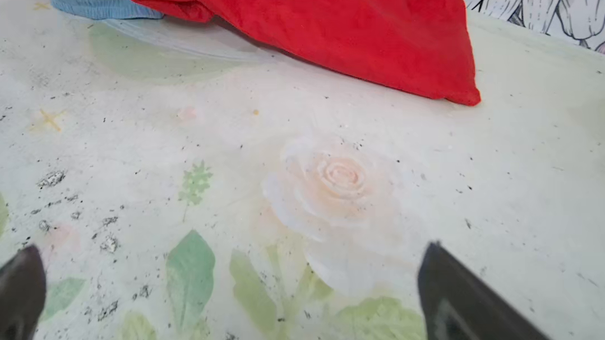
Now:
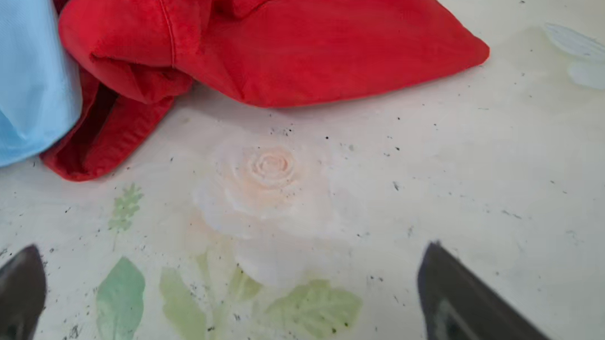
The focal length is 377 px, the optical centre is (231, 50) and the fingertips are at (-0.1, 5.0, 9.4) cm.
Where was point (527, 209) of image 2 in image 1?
[603, 278]
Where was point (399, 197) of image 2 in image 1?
[471, 235]
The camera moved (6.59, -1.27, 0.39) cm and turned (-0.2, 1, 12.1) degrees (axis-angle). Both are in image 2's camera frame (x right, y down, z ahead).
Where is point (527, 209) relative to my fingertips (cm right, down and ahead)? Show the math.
Same point in image 1: (603, 278)
Lens distortion: small
Without the rotation = (603, 278) rotated by (0.2, -1, -12.1) degrees = (628, 192)
Parallax in x = 628 - 527 = 101 px
Pixels from centre = 628 - 231 = 397 px
Depth = (focal length × move right - pixels from centre × move ahead) / parallax = (377 × 6.59 - 397 × 0.39) / 101 = (2484.43 - 154.83) / 101 = 2329.6 / 101 = 23.1 cm
Right of the camera ≈ 18.2 cm
Down from the camera ≈ 9.0 cm
Offset = (right, down, depth) - fingertips = (18.2, 9.0, 23.1) - (-0.1, 5.0, 9.4) = (18.3, 4.0, 13.7) cm
Between the fingers? no
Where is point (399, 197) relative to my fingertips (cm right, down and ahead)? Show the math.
Same point in image 1: (471, 235)
Lens distortion: small
Without the rotation = (471, 235) rotated by (0.2, -1, -12.1) degrees = (494, 178)
Parallax in x = 494 - 399 = 95 px
Pixels from centre = 494 - 231 = 263 px
Depth = (focal length × move right - pixels from centre × move ahead) / parallax = (377 × 6.59 - 263 × 0.39) / 95 = (2484.43 - 102.57) / 95 = 2381.86 / 95 = 25.1 cm
Right of the camera ≈ 11.2 cm
Down from the camera ≈ 9.1 cm
Offset = (right, down, depth) - fingertips = (11.2, 9.1, 25.1) - (-0.1, 5.0, 9.4) = (11.3, 4.1, 15.7) cm
Between the fingers? no
